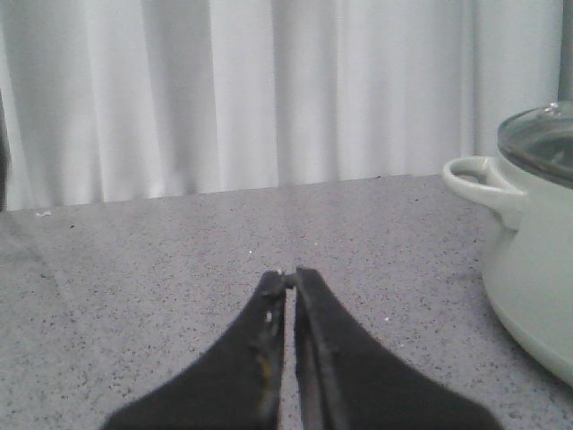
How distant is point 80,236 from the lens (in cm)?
57.9

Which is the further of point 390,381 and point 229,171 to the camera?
point 229,171

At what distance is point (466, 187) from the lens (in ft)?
0.915

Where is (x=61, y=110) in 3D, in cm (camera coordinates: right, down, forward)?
(-33.9, -13.0, 66.9)

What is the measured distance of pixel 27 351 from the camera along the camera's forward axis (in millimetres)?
366

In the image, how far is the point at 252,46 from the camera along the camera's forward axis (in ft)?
2.024

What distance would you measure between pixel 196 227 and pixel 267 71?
0.242 metres

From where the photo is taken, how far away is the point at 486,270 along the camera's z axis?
0.324 meters

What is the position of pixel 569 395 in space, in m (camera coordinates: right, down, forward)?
(0.174, 0.122, 0.273)

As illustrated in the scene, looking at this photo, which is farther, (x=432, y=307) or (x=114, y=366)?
(x=432, y=307)

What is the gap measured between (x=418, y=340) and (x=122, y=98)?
51.6 cm

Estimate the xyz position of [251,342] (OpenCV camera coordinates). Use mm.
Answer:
(-6, 25, 76)

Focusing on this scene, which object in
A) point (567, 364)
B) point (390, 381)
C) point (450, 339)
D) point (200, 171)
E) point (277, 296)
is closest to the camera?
point (390, 381)

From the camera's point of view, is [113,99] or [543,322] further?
[113,99]

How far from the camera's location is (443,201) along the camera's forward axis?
1.885 ft

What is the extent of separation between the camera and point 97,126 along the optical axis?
66.7 centimetres

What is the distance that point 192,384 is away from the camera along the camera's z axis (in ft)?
0.206

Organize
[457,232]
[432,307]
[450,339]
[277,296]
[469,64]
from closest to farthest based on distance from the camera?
[277,296]
[450,339]
[432,307]
[457,232]
[469,64]

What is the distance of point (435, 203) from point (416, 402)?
54.1cm

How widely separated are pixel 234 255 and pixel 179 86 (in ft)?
0.952

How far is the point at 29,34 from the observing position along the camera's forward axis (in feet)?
2.048

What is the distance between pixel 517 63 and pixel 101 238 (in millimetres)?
608

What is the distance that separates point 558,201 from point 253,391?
235 mm
